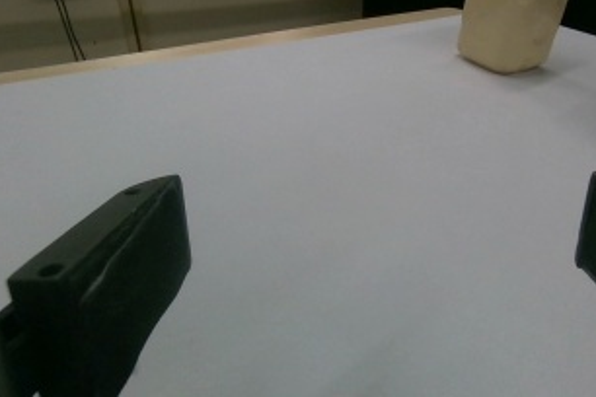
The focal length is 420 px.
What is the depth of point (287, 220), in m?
0.236
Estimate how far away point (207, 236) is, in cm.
22.3
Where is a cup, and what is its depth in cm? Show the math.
Position in the image: (515, 10)
Endpoints: (466, 0), (560, 23)
Size in the image = √((560 - 466)² + (23 - 0)²) = 97 px
Real size ≈ 9.9 cm
Distance = focal length · real size / size in the image = 420 · 9.9 / 97 = 42.9 cm
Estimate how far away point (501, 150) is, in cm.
31.5
